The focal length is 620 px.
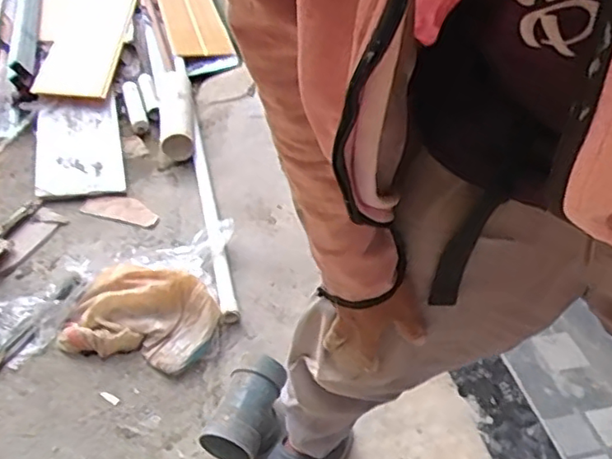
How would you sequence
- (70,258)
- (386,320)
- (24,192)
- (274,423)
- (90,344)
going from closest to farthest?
1. (386,320)
2. (274,423)
3. (90,344)
4. (70,258)
5. (24,192)

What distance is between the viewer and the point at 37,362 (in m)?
1.153

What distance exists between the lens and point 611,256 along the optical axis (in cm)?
44.8

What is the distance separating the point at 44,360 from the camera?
3.804 ft

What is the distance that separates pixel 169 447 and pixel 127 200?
2.372 ft

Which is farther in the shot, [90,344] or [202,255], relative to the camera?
[202,255]

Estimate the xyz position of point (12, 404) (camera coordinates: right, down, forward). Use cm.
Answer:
(-52.5, 31.2, 108.5)

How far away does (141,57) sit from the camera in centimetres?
229.9

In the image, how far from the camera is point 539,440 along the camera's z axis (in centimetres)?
105.7

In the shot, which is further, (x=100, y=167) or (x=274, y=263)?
(x=100, y=167)

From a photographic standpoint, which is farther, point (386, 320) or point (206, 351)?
point (206, 351)

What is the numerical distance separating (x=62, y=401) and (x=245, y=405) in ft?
1.160

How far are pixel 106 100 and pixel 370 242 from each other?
1669mm

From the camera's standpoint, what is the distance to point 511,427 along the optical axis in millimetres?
1072

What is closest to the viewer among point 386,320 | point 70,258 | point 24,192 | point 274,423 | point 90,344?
point 386,320

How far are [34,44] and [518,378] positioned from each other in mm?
1810

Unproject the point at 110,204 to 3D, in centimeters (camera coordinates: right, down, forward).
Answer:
(-49.2, -6.2, 156.1)

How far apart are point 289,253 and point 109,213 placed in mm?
482

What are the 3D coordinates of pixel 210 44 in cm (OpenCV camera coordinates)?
(-36.5, -70.5, 240.7)

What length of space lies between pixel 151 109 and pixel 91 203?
51.4 cm

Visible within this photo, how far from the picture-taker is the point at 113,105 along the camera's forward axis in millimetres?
1934

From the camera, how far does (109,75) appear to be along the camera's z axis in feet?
6.960

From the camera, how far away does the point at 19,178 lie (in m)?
1.584
